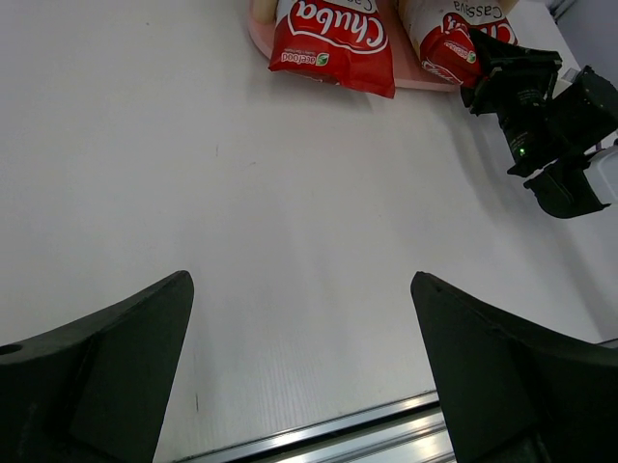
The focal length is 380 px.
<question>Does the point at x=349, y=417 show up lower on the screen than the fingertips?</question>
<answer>Yes.</answer>
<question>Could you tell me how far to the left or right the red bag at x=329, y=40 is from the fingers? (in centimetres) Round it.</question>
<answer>2 cm right.</answer>
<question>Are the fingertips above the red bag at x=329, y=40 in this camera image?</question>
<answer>No.</answer>
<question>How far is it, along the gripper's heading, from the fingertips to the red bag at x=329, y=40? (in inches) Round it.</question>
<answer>Approximately 15 in.</answer>
